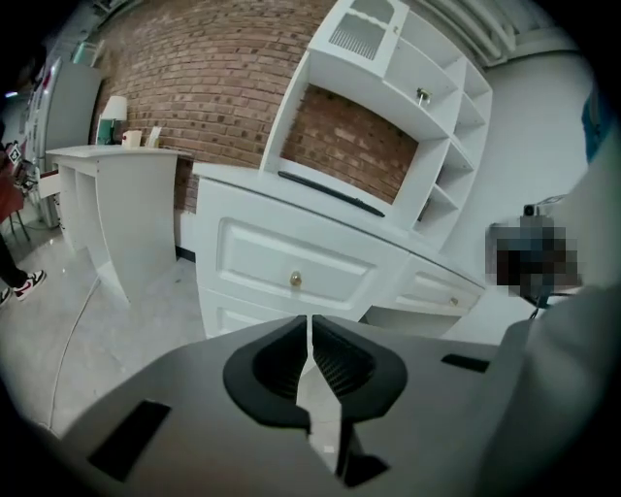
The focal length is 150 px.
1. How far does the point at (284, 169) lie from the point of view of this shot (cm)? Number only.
67.3
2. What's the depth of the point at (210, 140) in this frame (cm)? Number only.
64.3
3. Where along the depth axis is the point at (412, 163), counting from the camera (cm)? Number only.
67.6
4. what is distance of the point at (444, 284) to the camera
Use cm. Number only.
31.6
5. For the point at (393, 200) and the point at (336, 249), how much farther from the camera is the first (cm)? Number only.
62.0
